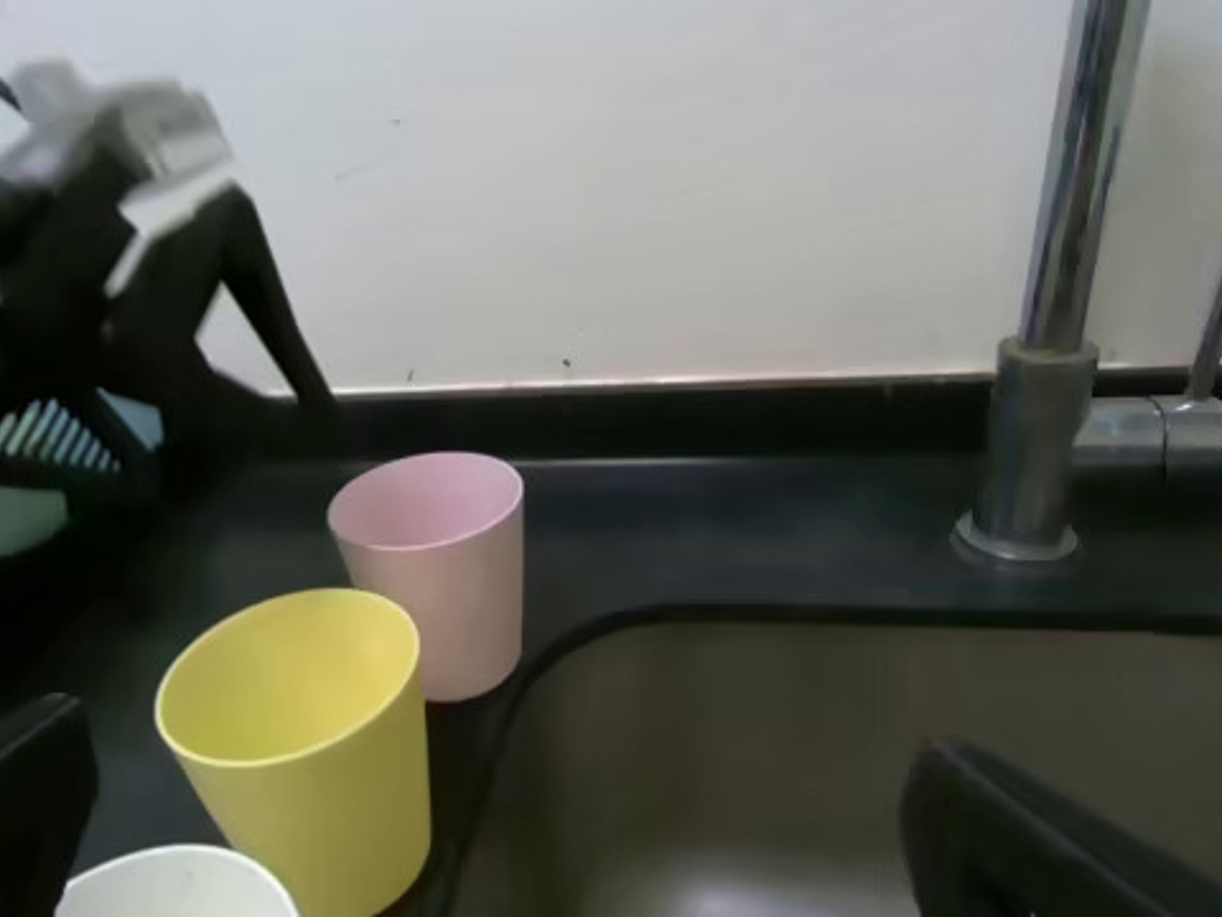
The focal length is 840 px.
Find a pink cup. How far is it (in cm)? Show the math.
Position in the image: (439, 574)
Edges: (350, 576), (523, 576)
Size in the image = 523 - 350 = 173 px
Physical size: about 6.7 cm
Depth = focal length * physical size / size in the image = 840 * 6.7 / 173 = 32.5 cm
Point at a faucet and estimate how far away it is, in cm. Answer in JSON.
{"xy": [1052, 304], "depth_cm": 33.9}
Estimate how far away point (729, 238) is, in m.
0.463
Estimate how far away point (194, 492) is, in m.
0.529
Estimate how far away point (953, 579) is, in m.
0.364
